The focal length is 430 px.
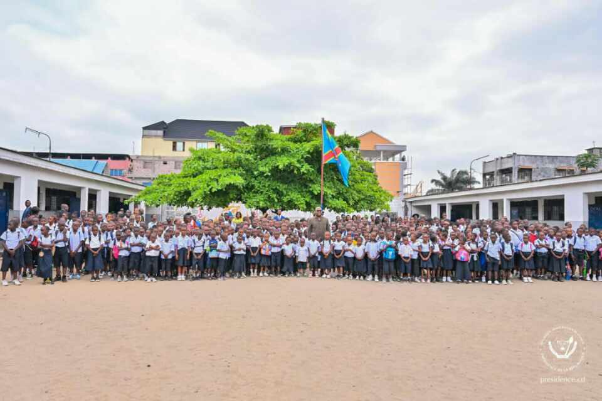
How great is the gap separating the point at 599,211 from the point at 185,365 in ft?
66.7

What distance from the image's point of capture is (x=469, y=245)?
37.5 feet

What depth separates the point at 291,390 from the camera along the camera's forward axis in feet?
13.9

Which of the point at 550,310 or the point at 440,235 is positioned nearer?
the point at 550,310

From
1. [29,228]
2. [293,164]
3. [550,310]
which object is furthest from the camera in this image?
[293,164]

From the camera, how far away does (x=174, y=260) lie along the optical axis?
36.7 ft

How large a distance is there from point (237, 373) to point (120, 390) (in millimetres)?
1180

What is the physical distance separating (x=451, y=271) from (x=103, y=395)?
1004 cm

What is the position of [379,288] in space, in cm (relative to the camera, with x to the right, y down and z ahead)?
(187, 208, 1010)

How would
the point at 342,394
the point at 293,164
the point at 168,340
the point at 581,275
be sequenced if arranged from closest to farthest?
1. the point at 342,394
2. the point at 168,340
3. the point at 581,275
4. the point at 293,164

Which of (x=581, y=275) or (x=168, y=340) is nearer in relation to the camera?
(x=168, y=340)

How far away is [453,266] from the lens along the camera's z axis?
11.7 metres

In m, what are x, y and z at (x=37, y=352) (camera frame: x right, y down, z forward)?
(-3.21, 1.85, 5.18)

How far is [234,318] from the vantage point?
22.5 ft

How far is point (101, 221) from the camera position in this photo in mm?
11930

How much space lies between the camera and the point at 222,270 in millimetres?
11273

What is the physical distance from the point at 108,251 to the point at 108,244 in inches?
13.4

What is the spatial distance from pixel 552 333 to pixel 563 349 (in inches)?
26.2

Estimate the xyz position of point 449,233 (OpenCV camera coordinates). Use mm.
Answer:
(4185, 916, 11961)

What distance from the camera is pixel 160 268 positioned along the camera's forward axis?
11.3m

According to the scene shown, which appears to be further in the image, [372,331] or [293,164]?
[293,164]

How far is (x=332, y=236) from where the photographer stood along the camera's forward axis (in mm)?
12523

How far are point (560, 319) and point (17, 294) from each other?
404 inches
